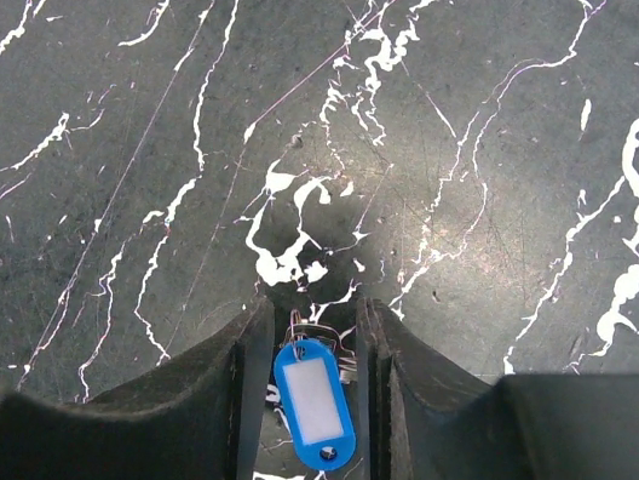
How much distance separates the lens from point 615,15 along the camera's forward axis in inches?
6.21

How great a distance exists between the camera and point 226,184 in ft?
0.552

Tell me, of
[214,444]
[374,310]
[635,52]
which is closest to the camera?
[214,444]

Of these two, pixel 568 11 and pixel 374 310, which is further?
pixel 568 11

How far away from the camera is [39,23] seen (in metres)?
0.170

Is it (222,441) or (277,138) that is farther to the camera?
(277,138)

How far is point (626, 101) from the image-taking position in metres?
0.159

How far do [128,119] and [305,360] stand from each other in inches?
4.10

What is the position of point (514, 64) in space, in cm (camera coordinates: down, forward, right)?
(-6.0, 16.1, 6.7)

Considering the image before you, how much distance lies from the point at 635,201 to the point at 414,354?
0.117 m

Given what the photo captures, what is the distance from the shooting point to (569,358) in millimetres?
163

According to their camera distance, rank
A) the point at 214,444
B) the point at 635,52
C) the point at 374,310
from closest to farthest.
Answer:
the point at 214,444 < the point at 374,310 < the point at 635,52

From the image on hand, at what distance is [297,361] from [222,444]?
0.093 meters

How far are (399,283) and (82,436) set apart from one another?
0.135 meters

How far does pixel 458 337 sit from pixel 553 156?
0.232 ft

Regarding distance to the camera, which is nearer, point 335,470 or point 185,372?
point 185,372

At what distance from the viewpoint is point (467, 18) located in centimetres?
16.1

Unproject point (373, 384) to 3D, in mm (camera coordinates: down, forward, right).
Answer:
(31, 102, 12)

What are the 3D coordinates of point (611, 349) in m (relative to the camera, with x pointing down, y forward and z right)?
(0.039, 0.162, 0.103)

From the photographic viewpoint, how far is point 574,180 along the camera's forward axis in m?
0.161

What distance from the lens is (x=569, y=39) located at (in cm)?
15.9

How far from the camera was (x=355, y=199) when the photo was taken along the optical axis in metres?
0.166
